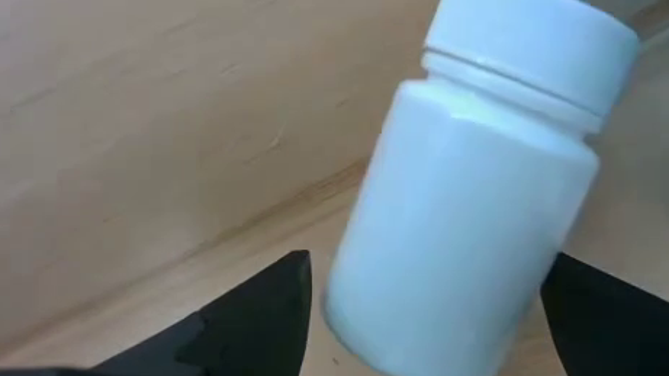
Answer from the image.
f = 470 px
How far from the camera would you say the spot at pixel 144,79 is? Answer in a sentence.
I'd estimate 11.2 centimetres.
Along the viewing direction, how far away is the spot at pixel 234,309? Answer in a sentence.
The depth is 7.7 centimetres.
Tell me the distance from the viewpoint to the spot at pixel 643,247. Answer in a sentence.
The camera is 11.3 centimetres from the spot at pixel 643,247.
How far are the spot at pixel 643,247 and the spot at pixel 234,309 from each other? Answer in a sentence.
That's roughly 10.2 centimetres.
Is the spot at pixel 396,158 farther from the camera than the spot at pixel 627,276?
No.
